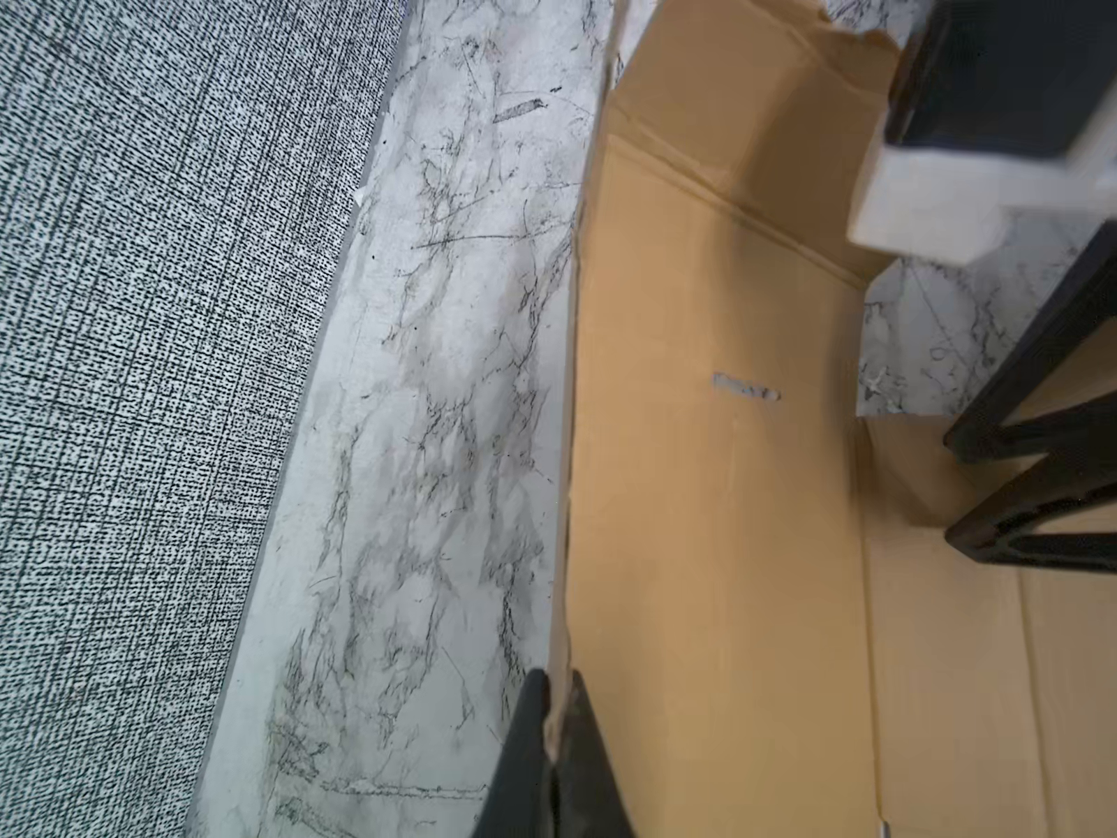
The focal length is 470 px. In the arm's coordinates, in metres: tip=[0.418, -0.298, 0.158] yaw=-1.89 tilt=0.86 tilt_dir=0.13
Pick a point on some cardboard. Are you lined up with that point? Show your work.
Cardboard: pixel (829, 679)
Spot straight below the gripper: (610, 668)
Gap right in the picture ≈ 0.056 m
Gap up in the picture ≈ -0.012 m
Picture right, in the arm's axes = (cos(yaw), sin(yaw)) = (cos(-1.89), sin(-1.89)) = (-0.314, -0.949)
Picture up, in the arm's axes = (-sin(yaw), cos(yaw)) = (0.949, -0.314)
Move = gap right × picture right + gap up × picture up = 0.056 × (-0.314, -0.949) + (-0.012) × (0.949, -0.314) = (-0.029, -0.049) m
Goal = tip + move = (0.418, -0.298) + (-0.029, -0.049) = (0.389, -0.347) m
Distance to move = √((-0.029)² + (-0.049)²) = 0.057 m
Lined up (within 0.02 m)? 0.057 ≥ 0.02, so no
